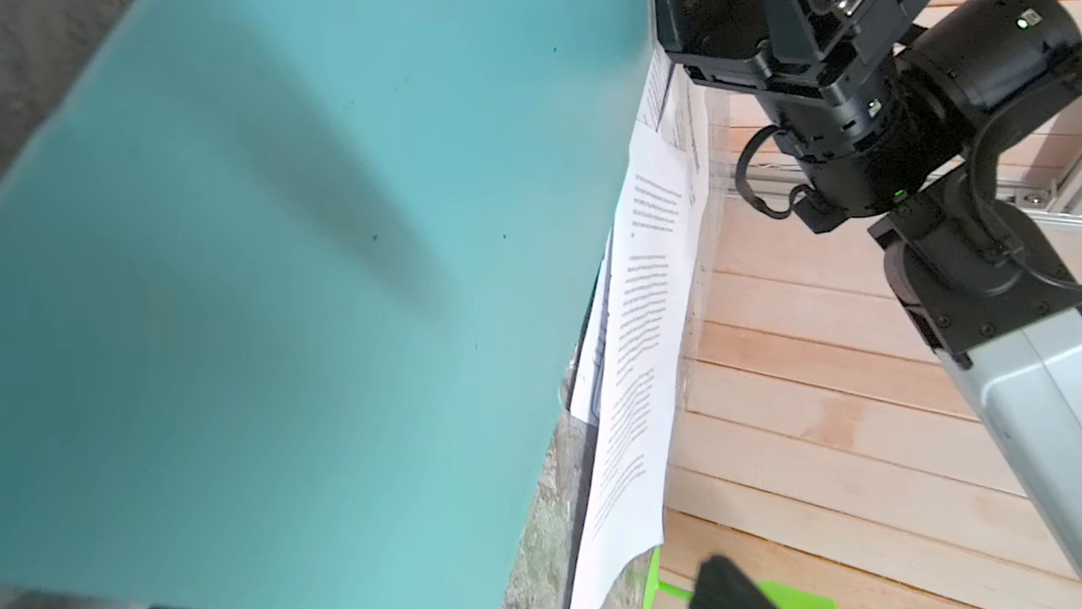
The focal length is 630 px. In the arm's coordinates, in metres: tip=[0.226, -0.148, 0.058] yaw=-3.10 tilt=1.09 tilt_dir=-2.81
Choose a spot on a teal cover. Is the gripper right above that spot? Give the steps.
Teal cover: at (359, 165)
Going straight down, the gripper lands at: (227, 502)
Offset right in the image ≈ 0.023 m
Offset up in the image ≈ 0.057 m
Image right, in the arm's axes = (cos(yaw), sin(yaw)) = (cos(-3.10), sin(-3.10)) = (-0.999, -0.042)
Image up, in the arm's axes = (-sin(yaw), cos(yaw)) = (0.042, -0.999)
Move = offset right × image right + offset up × image up = 0.023 × (-0.999, -0.042) + 0.057 × (0.042, -0.999) = (-0.021, -0.058) m
New position = tip + move = (0.226, -0.148) + (-0.021, -0.058) = (0.205, -0.206) m
Length of the move = √((-0.021)² + (-0.058)²) = 0.062 m
Lined up (within 0.02 m)? 0.062 ≥ 0.02, so no
